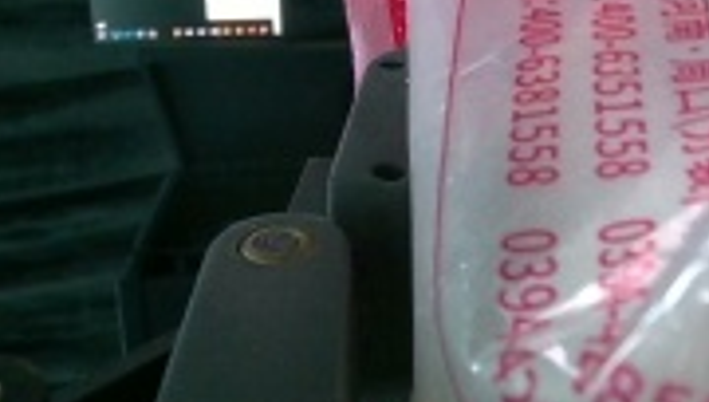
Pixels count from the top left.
The spot at pixel [269, 380] is how far from the camera?
1) 6 centimeters
2) 13 centimeters
3) 52 centimeters
4) 26 centimeters
1)
Determine the distance from the spot at pixel [124, 76] to the spot at pixel [179, 206].
1) 13 centimeters
2) 49 centimeters
3) 25 centimeters
2)
Which is farther away in this picture, the spot at pixel [155, 124] or the spot at pixel [159, 285]?
1) the spot at pixel [159, 285]
2) the spot at pixel [155, 124]
2)
How much distance separates the camera from the spot at pixel [37, 61]?
1) 135 centimeters
2) 498 centimeters
3) 957 centimeters
4) 259 centimeters
4)
Estimate the real-world distance between the spot at pixel [269, 380] and the spot at pixel [155, 124].
1) 120 centimeters
2) 25 centimeters
3) 55 centimeters
4) 264 centimeters
4)
